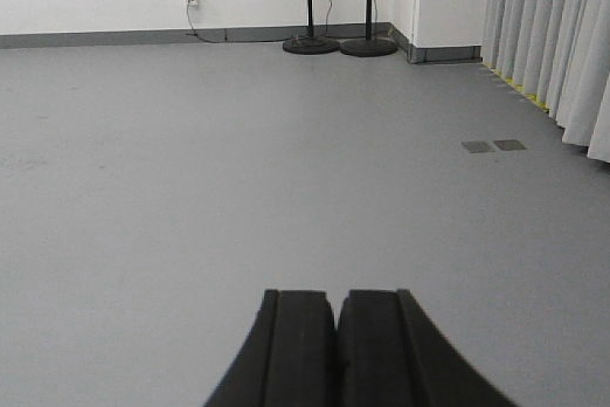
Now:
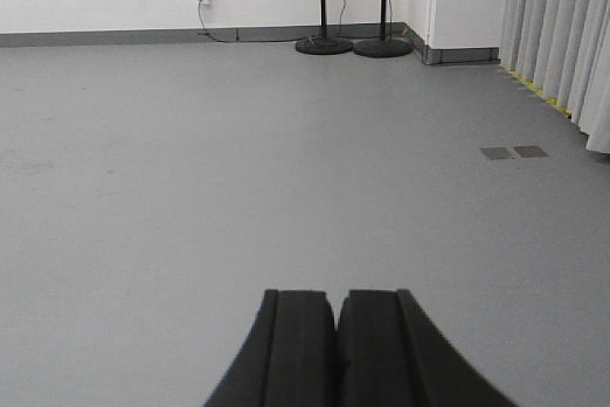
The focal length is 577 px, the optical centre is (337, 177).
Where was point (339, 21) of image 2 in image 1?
[325, 21]
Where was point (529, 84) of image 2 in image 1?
[510, 81]
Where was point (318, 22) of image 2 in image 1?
[305, 22]
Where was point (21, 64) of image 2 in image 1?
[11, 65]
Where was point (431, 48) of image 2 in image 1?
[416, 47]
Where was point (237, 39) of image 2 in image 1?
[226, 39]
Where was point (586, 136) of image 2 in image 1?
[562, 129]
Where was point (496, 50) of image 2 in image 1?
[478, 49]
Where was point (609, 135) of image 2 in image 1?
[584, 127]
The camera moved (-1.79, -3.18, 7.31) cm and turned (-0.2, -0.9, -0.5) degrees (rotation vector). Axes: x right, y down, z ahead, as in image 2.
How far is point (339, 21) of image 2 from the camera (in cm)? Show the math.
Same point in image 1: (325, 21)
Lens distortion: small
Without the rotation = (325, 21) rotated by (0.2, 0.9, 0.5) degrees = (335, 19)
Parallax in x = 335 - 339 = -4 px, too small to triangulate
Estimated depth ~ 398.2 cm
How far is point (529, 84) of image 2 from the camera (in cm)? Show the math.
Same point in image 1: (510, 81)
Lens distortion: small
Without the rotation = (510, 81) rotated by (0.2, 0.9, 0.5) degrees = (521, 80)
Parallax in x = 521 - 529 = -8 px, too small to triangulate
Estimated depth ~ 309.6 cm
